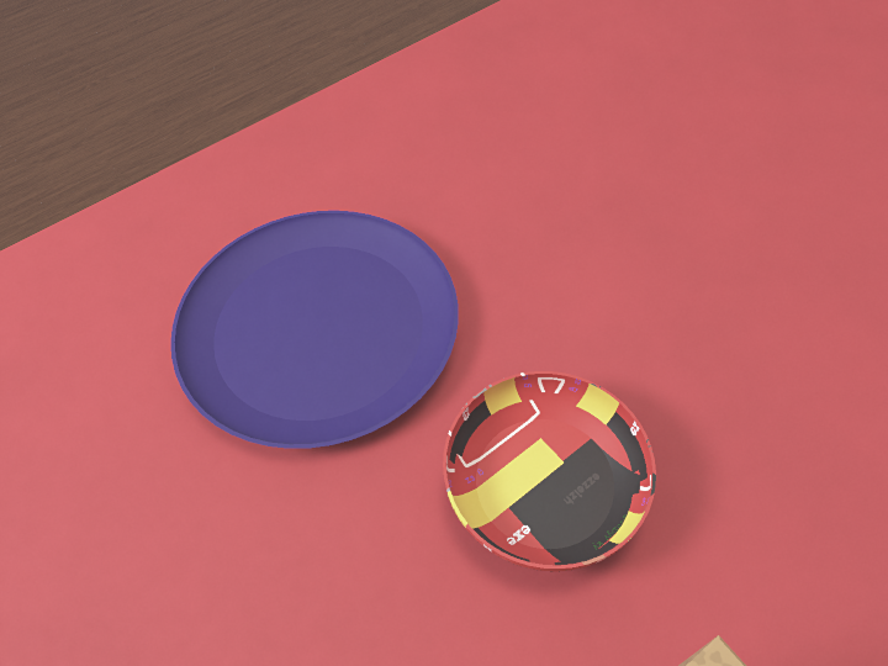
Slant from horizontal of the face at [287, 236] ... 26 degrees
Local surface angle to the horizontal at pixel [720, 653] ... 1 degree
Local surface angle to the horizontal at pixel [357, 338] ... 0 degrees
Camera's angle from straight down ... 34 degrees
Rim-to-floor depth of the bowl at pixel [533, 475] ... 2 cm
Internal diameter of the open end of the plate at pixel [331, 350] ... 13 cm
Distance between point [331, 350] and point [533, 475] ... 11 cm
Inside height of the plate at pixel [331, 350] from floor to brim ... 1 cm
